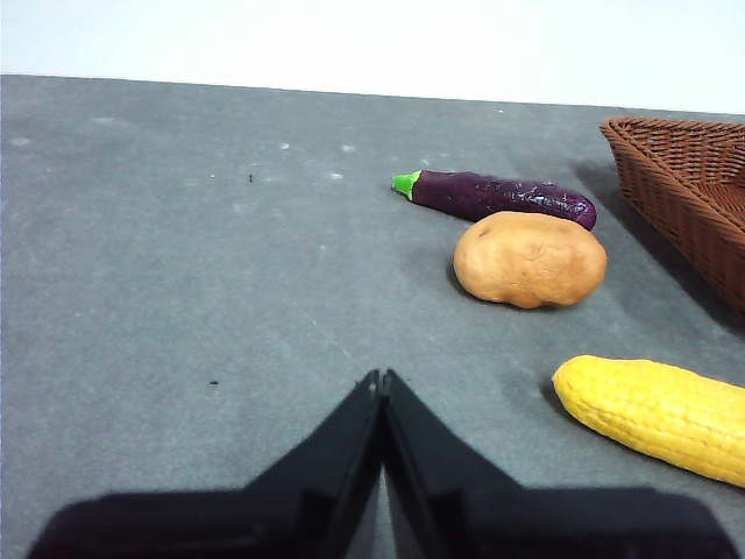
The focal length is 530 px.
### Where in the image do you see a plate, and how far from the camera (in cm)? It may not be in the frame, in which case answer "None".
None

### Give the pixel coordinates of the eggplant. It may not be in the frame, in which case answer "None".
(495, 196)

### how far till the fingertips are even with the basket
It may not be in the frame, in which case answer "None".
The basket: 25.5 centimeters.

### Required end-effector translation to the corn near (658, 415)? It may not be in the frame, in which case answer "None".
Looks like 12.3 centimeters right, 6.7 centimeters down and 8.6 centimeters forward.

